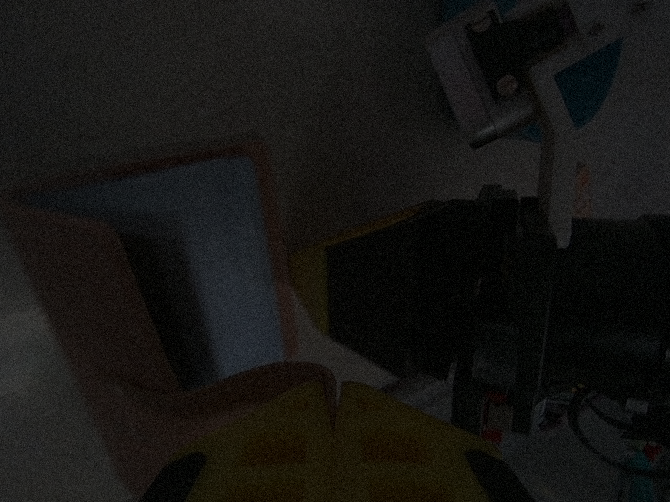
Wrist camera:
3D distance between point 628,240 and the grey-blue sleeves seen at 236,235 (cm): 13.9
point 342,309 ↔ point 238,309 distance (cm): 5.3
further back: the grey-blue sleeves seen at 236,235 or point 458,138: point 458,138
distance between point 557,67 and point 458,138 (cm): 11.8
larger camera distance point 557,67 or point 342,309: point 342,309
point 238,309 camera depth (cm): 18.1
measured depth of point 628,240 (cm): 12.5
